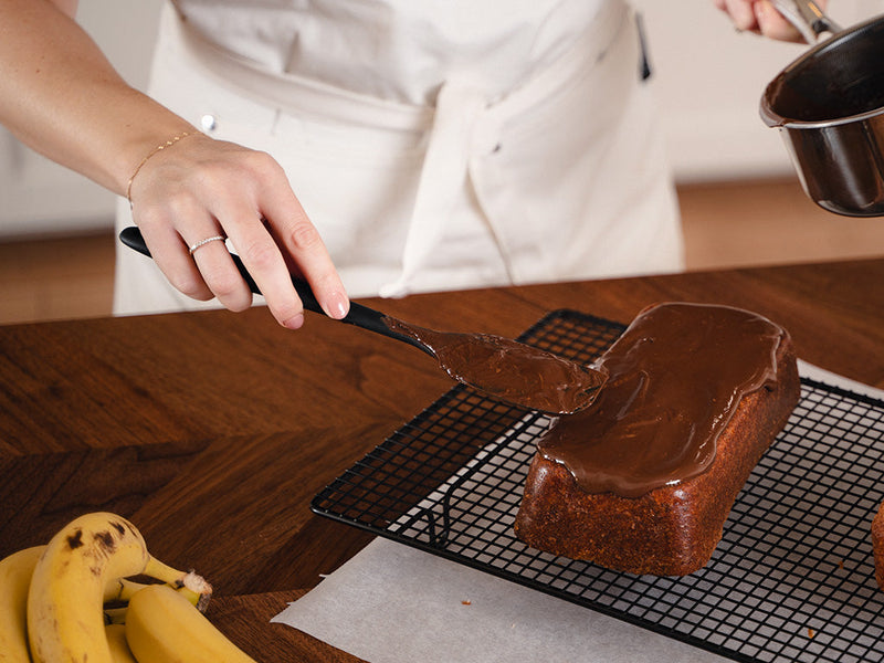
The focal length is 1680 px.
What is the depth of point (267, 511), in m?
1.023
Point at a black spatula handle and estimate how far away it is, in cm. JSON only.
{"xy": [303, 292], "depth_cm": 94.0}
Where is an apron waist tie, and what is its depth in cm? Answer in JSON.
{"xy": [439, 177], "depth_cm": 123.9}
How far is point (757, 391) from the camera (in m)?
1.013
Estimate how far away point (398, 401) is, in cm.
112.4
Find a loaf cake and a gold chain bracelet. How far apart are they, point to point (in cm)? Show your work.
Loaf cake: pixel (663, 442), depth ≈ 96.0 cm
Gold chain bracelet: pixel (153, 154), depth ≈ 95.4 cm
Difference across the image ≈ 33.4 cm
Depth difference = 96.0 − 95.4 = 0.6 cm
Straight-line distance = √(difference across the image² + depth difference²) = √(33.4² + 0.6²) = 33.4 cm
